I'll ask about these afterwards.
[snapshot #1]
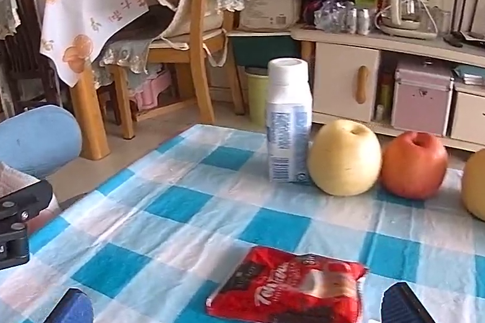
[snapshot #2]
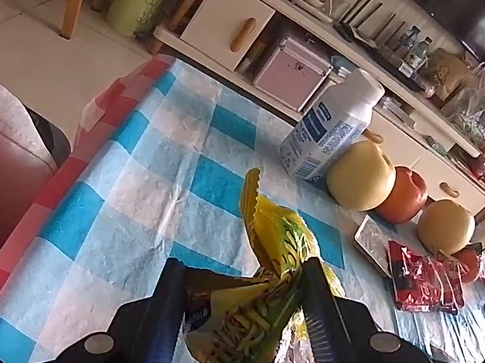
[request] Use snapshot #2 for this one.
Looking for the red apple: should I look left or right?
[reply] right
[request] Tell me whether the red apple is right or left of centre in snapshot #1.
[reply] right
